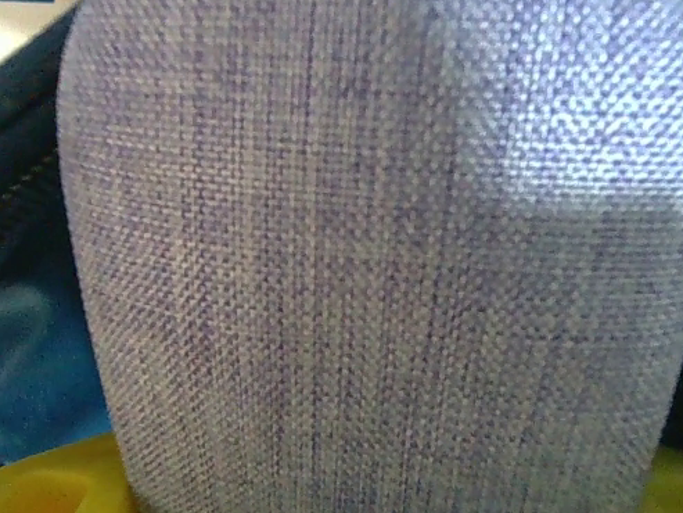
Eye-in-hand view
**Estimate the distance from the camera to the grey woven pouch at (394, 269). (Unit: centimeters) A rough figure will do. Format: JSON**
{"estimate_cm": 6}

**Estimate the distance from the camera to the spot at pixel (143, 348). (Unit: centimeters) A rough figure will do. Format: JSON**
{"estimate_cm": 6}

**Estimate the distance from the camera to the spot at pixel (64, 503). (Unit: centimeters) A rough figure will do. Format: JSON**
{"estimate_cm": 7}

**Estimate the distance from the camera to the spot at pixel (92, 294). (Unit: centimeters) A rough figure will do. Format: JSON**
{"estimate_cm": 6}

